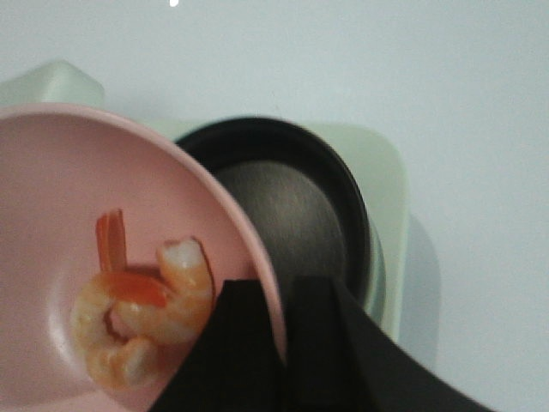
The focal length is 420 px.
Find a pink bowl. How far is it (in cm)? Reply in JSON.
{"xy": [77, 162], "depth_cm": 13.7}
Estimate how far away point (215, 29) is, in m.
0.404
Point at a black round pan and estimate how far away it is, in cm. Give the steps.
Pixel: (298, 192)
Edges: (237, 119), (358, 301)
Span in the image = sqrt((358 - 237)**2 + (301 - 119)**2) = 219 px
True span ~ 12.8 cm
Distance from the camera = focal length * true span / span in the image = 420 * 12.8 / 219 = 24.5 cm
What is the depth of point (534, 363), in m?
0.229
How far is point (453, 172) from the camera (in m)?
0.284
